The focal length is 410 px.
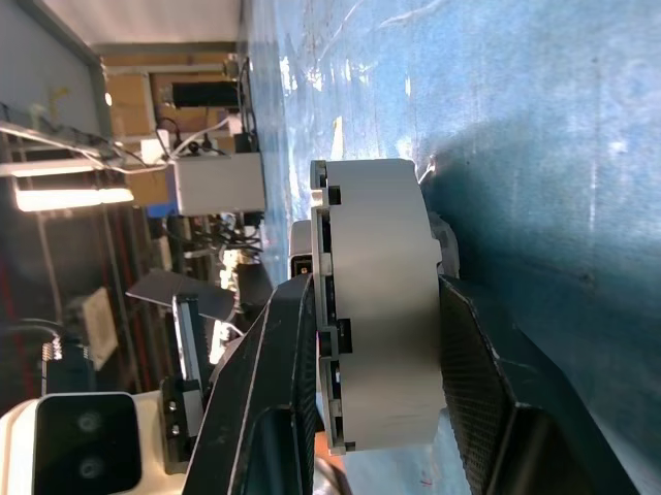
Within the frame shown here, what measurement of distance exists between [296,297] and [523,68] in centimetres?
7.2

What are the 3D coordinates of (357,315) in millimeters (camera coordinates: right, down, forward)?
(7, 14, 87)

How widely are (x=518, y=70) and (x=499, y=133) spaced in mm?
15

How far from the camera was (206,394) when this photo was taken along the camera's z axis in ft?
0.572

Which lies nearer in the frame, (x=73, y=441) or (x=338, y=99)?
(x=73, y=441)

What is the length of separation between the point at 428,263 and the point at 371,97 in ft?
0.408

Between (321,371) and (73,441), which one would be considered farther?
(73,441)

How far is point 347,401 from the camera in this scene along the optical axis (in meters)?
0.093

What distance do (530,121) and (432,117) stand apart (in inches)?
1.85

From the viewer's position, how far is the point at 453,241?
0.375ft

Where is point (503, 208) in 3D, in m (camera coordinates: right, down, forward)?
(0.045, -0.010, 0.103)

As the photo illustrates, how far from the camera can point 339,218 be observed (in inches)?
3.66

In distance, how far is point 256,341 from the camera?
7.1 centimetres

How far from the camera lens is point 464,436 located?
0.076m

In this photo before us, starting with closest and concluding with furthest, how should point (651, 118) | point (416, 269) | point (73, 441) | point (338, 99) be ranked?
point (651, 118) → point (416, 269) → point (73, 441) → point (338, 99)

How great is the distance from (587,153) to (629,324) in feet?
0.106

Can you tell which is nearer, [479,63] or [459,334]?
[459,334]

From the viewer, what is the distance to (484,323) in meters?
0.069

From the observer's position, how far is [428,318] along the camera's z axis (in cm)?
8.7

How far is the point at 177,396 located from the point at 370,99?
0.157 meters

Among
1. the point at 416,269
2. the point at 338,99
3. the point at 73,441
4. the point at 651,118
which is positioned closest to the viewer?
the point at 651,118

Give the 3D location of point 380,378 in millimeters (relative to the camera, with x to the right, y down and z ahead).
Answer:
(12, 29, 91)

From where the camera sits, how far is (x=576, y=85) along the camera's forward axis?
77 millimetres
